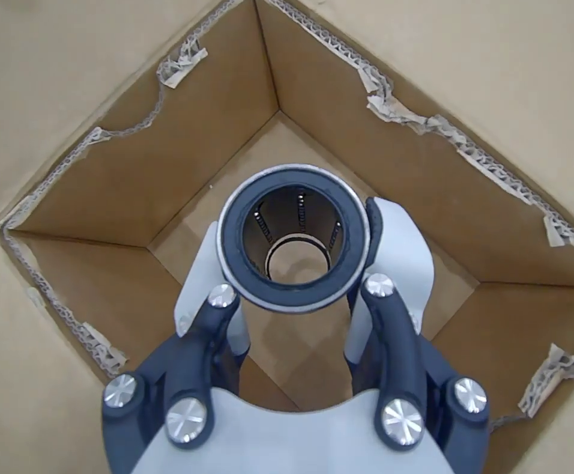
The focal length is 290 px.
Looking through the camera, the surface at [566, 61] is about 13.0cm away.
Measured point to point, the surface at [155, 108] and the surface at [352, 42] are 13.8cm apart.
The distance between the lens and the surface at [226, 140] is 28.6cm.
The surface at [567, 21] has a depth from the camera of 12.8cm.
